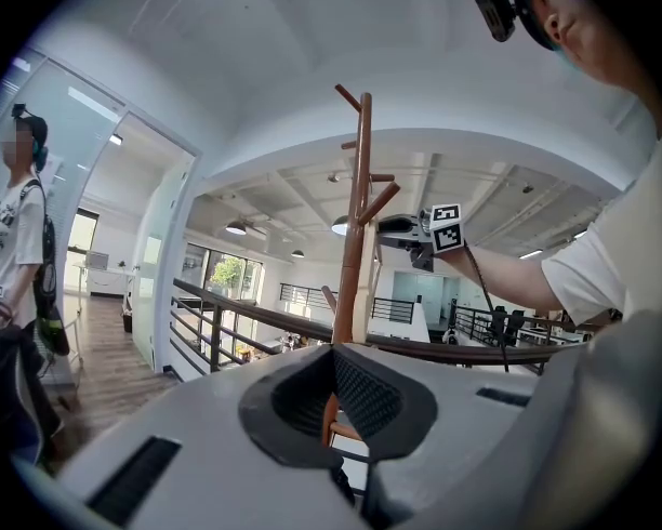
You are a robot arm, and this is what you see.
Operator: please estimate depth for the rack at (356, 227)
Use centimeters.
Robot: 28 centimeters from the camera.
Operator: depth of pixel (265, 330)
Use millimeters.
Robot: Roughly 6134 millimeters from the viewpoint.
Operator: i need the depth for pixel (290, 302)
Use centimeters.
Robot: I'd estimate 714 centimeters.
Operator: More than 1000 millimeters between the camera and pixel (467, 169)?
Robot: Yes.
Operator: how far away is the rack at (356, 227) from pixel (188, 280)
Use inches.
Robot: Approximately 234 inches.
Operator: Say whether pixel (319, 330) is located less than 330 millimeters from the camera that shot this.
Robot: No.
